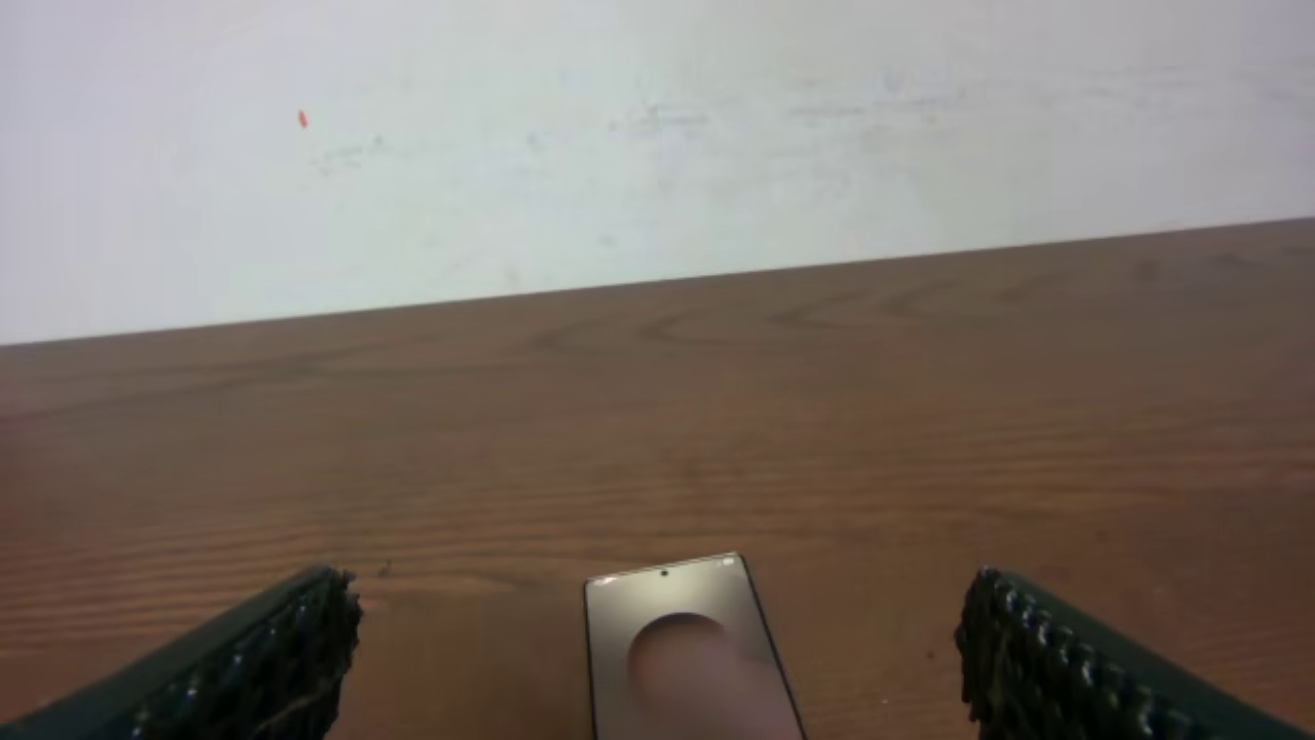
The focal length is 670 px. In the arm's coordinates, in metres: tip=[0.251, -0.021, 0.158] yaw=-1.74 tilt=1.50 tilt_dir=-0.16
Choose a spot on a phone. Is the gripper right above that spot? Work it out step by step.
Phone: at (687, 677)
Where the gripper would land: below the image
Offset right in the image ≈ 0.002 m
Offset up in the image ≈ 0.101 m
Image right, in the arm's axes = (cos(yaw), sin(yaw)) = (cos(-1.74), sin(-1.74)) = (-0.168, -0.986)
Image up, in the arm's axes = (-sin(yaw), cos(yaw)) = (0.986, -0.168)
Move = offset right * image right + offset up * image up = 0.002 * (-0.168, -0.986) + 0.101 * (0.986, -0.168) = (0.099, -0.019) m
New position = tip + move = (0.251, -0.021) + (0.099, -0.019) = (0.350, -0.040) m
Length of the move = sqrt(0.099^2 + (-0.019)^2) = 0.101 m
Lined up (within 0.02 m)? 0.101 >= 0.02, so no
